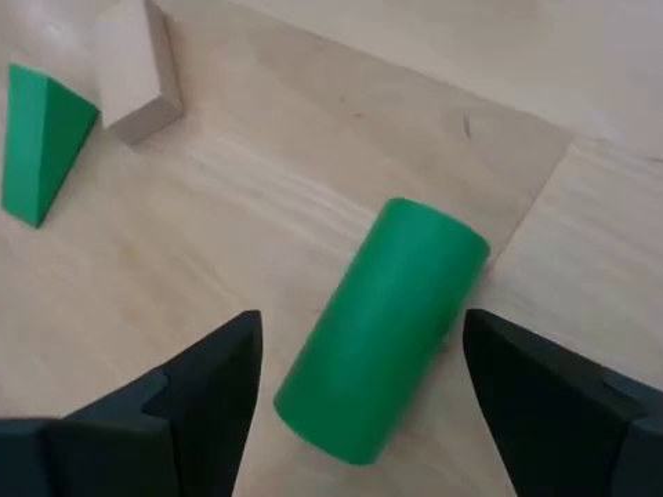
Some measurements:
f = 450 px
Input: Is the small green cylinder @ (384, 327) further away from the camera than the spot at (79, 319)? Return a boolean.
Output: false
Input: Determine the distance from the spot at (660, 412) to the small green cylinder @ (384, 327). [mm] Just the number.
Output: 51
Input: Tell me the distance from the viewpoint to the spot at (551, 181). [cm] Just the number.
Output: 12.1
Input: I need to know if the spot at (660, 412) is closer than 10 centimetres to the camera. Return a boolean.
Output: true
